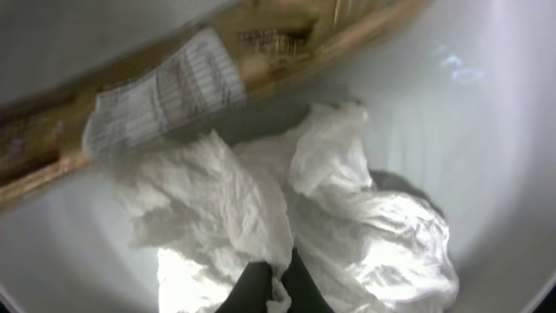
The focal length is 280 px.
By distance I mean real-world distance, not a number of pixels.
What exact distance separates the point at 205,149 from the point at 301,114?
33 mm

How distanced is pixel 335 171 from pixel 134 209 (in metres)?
0.071

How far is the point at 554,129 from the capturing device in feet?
0.288

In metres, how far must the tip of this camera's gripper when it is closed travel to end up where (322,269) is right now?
0.019

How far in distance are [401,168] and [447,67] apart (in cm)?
3.5

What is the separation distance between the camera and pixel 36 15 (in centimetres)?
8.5

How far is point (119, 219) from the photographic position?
10.1 centimetres

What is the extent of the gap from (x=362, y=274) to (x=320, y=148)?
0.167ft

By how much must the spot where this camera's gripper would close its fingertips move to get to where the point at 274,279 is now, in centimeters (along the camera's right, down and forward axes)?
(0.0, -0.3, -2.2)

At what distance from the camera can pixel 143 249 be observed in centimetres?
10.4

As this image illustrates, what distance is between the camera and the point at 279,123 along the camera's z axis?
3.64 inches

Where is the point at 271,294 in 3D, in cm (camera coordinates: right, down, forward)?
(-0.1, 3.4, 6.8)

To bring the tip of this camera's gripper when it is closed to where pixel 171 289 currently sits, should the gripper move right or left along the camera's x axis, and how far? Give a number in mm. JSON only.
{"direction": "left", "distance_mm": 39}

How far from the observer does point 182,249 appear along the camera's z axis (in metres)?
0.101

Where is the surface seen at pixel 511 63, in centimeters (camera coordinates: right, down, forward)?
(7.2, -2.8, 8.5)

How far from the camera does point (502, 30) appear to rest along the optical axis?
82 mm

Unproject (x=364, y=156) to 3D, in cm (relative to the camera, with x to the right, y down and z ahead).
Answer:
(3.0, 0.0, 9.4)

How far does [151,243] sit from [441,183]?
0.106 metres

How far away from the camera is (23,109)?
0.084m

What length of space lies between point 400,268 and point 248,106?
81 millimetres

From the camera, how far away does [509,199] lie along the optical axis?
0.096 meters
